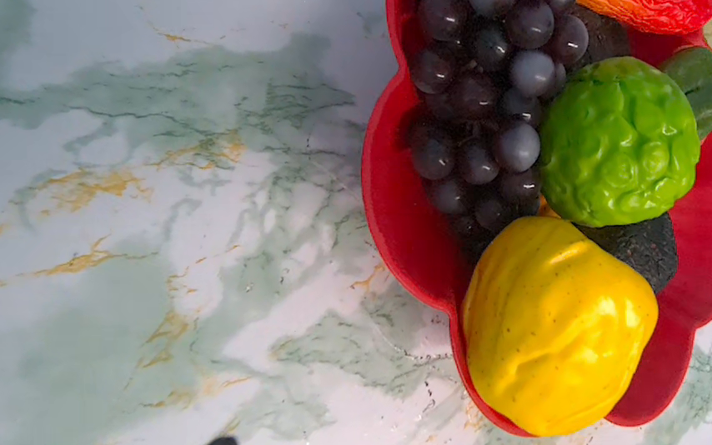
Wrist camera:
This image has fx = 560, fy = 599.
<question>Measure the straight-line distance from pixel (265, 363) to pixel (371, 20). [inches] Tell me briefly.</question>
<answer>5.6 in or so.</answer>
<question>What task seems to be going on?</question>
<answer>It looks like fruit-like items are being put into or taken out of a container.</answer>
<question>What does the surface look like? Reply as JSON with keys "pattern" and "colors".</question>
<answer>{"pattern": "marble", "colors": ["white", "green", "gold"]}</answer>
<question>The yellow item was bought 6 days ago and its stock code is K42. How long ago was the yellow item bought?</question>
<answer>The yellow item was bought 6 days ago.</answer>
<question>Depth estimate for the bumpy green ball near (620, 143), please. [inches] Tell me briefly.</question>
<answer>Close to 7.4 in.</answer>
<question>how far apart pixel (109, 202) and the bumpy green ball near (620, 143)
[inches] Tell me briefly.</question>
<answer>7.0 in</answer>
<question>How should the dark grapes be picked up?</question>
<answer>Grip the bunch gently so that none of the round pieces get squeezed or pulled off.</answer>
